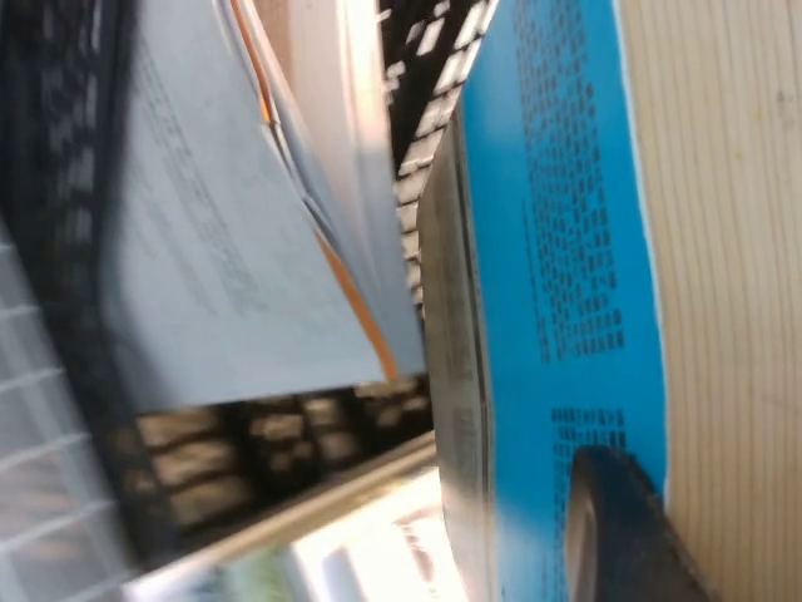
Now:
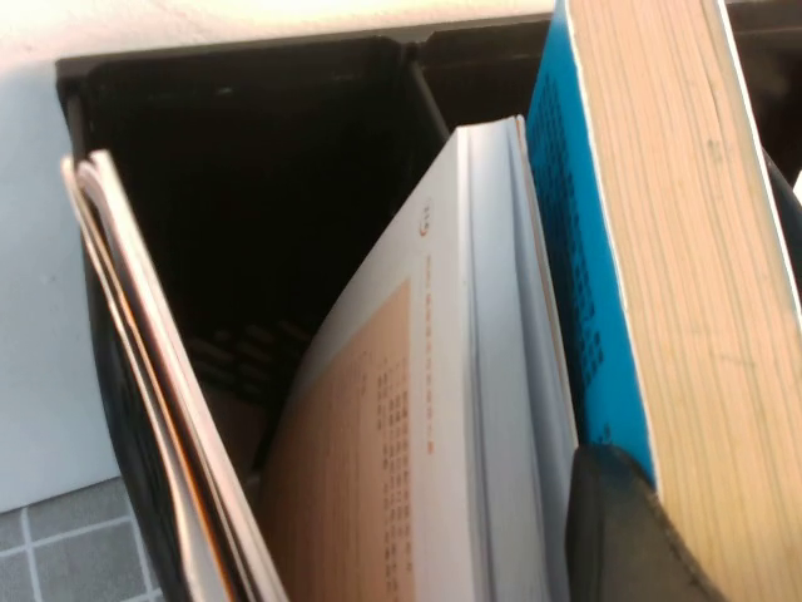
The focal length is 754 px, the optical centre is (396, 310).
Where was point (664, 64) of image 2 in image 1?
out of view
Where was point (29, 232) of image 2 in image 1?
out of view
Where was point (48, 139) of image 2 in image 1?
out of view
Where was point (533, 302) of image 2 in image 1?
out of view
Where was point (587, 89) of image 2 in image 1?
out of view
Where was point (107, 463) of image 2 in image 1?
out of view
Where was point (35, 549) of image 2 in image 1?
out of view
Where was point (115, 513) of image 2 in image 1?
out of view
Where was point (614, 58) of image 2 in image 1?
out of view
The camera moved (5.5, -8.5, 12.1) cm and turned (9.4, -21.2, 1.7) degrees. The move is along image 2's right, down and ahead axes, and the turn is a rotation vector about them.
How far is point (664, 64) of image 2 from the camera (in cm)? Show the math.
Match in image 1: out of view, so can't triangulate
Estimated depth ≈ 13.4 cm
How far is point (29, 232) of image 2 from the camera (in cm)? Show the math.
Match in image 1: out of view, so can't triangulate
Estimated depth ≈ 24.8 cm
